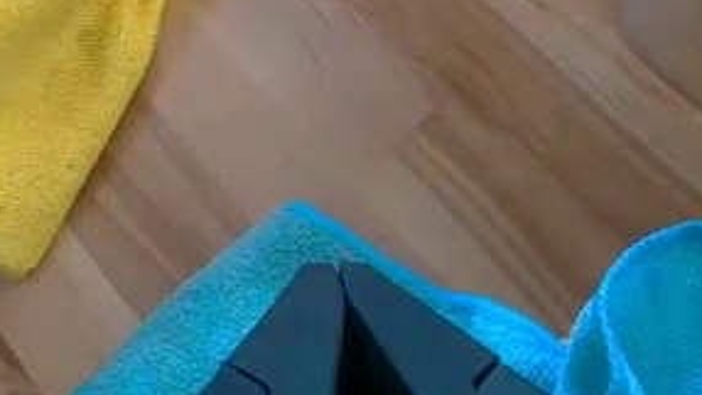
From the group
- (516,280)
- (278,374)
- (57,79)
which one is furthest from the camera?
(57,79)

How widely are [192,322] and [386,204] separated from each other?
7.7cm

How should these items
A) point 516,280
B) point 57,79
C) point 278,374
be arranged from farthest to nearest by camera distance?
point 57,79
point 516,280
point 278,374

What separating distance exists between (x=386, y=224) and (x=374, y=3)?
3.23 inches

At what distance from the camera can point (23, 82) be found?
0.28 meters

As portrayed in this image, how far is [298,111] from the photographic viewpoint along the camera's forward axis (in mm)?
288

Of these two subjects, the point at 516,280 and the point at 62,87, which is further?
the point at 62,87

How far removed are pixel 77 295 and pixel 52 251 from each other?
2.0cm

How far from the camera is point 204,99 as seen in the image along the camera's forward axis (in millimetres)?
295

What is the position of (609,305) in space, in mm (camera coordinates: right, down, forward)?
(59, 25, 191)

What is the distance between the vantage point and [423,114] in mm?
281

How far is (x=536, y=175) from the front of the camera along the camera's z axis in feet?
0.89

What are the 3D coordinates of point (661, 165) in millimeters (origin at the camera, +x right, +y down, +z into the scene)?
(98, -11, 265)

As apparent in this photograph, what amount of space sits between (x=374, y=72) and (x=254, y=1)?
56 mm

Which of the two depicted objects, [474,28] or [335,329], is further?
[474,28]

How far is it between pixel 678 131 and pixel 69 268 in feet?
0.71

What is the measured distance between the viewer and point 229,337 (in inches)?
9.39

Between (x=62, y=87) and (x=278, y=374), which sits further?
(x=62, y=87)

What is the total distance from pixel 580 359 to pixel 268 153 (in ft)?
0.44

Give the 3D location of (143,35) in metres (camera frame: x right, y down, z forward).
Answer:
(-0.079, -0.062, 0.294)

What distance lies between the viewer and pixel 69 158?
0.28 m

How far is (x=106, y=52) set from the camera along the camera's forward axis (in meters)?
0.29

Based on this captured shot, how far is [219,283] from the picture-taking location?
0.25 meters
